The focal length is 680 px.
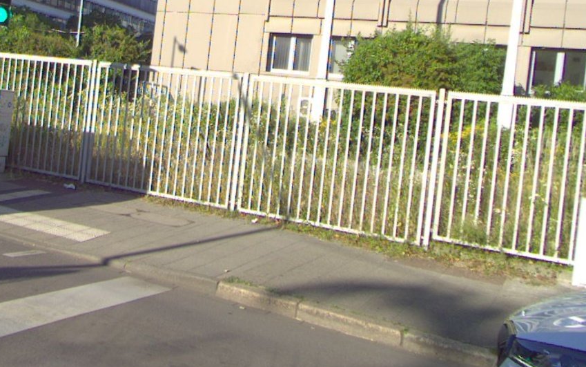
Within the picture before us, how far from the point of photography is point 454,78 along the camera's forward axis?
44.1 ft

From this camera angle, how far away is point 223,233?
8.48 metres

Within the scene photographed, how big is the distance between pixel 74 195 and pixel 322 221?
357cm

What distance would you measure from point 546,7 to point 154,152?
57.8ft

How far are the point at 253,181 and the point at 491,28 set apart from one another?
17.5m

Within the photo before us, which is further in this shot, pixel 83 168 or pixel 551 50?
pixel 551 50

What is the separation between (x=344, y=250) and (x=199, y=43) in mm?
21431

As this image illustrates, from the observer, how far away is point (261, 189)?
32.1 feet

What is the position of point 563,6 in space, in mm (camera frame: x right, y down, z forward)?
(8826, -5730, 24307)

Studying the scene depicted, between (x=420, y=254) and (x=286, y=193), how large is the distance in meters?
1.96

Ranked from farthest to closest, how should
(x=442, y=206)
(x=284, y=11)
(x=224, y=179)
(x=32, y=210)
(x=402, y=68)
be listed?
1. (x=284, y=11)
2. (x=402, y=68)
3. (x=224, y=179)
4. (x=442, y=206)
5. (x=32, y=210)

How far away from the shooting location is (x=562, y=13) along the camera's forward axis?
24.3 meters

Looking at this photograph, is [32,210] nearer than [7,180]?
Yes

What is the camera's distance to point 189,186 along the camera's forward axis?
10355 mm

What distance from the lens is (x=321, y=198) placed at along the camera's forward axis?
9.52m

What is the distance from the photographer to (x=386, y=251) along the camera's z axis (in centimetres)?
875

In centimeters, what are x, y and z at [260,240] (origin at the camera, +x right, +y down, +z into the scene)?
(-40, 65, 825)

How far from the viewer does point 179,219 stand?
9094 millimetres

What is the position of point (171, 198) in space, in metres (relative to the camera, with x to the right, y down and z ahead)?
(-1.81, 0.23, 10.09)

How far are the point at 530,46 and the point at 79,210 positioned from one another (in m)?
19.8

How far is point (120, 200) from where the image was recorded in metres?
9.81

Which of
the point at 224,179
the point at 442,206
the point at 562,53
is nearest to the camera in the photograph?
the point at 442,206

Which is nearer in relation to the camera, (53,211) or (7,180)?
(53,211)
